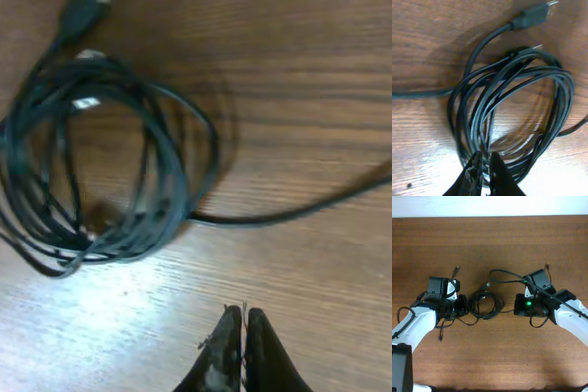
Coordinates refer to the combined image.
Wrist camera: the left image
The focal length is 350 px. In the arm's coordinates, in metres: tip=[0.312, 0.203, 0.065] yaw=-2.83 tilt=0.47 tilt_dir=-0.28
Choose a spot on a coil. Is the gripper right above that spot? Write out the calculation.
Coil: pixel (39, 202)
Spot straight below the gripper: (311, 245)
Error right in the picture ≈ -0.168 m
Error up in the picture ≈ 0.008 m
Picture right, in the arm's axes = (cos(yaw), sin(yaw)) = (cos(-2.83), sin(-2.83)) = (-0.952, -0.307)
Picture up, in the arm's axes = (-sin(yaw), cos(yaw)) = (0.307, -0.952)
Move = error right · picture right + error up · picture up = -0.168 · (-0.952, -0.307) + 0.008 · (0.307, -0.952) = (0.162, 0.044) m
Goal = tip + move = (0.312, 0.203) + (0.162, 0.044) = (0.474, 0.247) m
Length of the move = √(0.162² + 0.044²) = 0.168 m
Lined up (within 0.02 m)? 0.168 ≥ 0.02, so no
